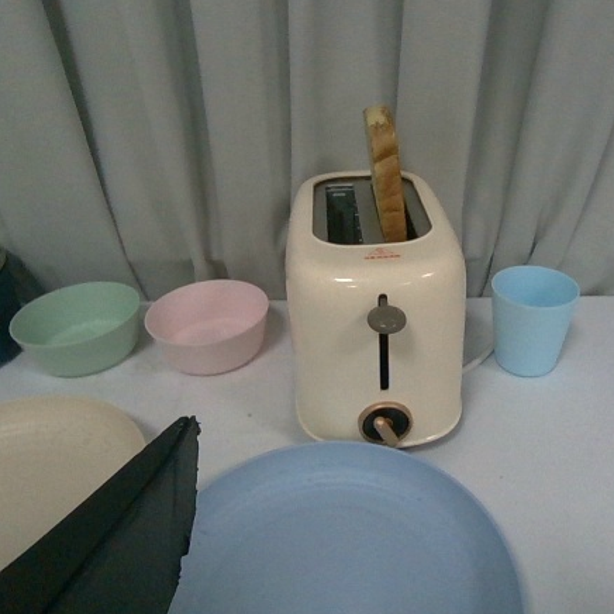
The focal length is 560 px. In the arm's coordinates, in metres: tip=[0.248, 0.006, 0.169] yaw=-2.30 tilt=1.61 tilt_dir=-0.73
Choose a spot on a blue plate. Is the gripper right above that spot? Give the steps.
Blue plate: pixel (345, 534)
Going straight down, the gripper lands: below the picture
Gap right in the picture ≈ -0.025 m
Gap up in the picture ≈ 0.174 m
Picture right, in the arm's axes = (cos(yaw), sin(yaw)) = (cos(-2.30), sin(-2.30)) = (-0.666, -0.746)
Picture up, in the arm's axes = (-sin(yaw), cos(yaw)) = (0.746, -0.666)
Move = gap right × picture right + gap up × picture up = -0.025 × (-0.666, -0.746) + 0.174 × (0.746, -0.666) = (0.146, -0.097) m
New position = tip + move = (0.248, 0.006) + (0.146, -0.097) = (0.394, -0.091) m
Length of the move = √(0.146² + (-0.097)²) = 0.175 m
Lined up (within 0.02 m)? 0.175 ≥ 0.02, so no
